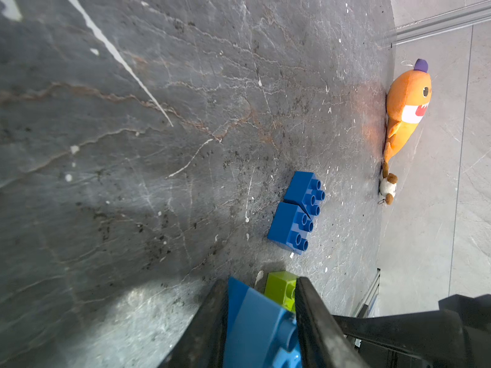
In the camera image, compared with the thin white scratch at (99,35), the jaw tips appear lower.
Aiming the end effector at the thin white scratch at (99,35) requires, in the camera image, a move up.
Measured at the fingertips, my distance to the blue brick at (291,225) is 7.2 centimetres.
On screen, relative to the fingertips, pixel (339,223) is higher.
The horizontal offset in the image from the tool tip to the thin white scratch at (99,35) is 6.0 centimetres left.
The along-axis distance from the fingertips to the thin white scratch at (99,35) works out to 2.9 centimetres.
